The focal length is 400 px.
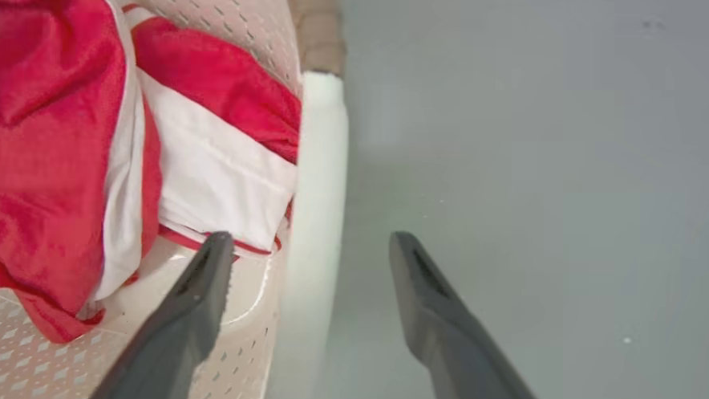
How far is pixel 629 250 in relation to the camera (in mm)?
267

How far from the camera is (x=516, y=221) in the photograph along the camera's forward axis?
26.6cm

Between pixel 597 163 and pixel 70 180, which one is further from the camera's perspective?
pixel 597 163

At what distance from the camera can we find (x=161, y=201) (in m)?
0.203

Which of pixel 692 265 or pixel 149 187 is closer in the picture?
pixel 149 187

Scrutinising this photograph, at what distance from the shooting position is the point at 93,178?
176 mm

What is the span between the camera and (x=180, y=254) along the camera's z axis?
9.02 inches

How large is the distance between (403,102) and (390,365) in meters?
0.174

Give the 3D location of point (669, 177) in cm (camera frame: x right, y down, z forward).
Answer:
(19.1, -1.3, 26.4)

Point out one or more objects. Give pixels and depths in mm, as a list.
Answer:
- white-and-red cloth (218,169): 205 mm

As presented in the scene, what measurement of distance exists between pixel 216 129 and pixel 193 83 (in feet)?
0.097

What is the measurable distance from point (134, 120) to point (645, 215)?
0.993 feet

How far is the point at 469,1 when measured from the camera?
25.7cm

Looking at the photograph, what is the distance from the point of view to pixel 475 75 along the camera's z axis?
0.853ft

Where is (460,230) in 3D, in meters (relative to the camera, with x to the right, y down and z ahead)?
(0.067, 0.020, 0.266)

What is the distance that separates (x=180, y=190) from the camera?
204 mm

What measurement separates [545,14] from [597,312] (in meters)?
0.188
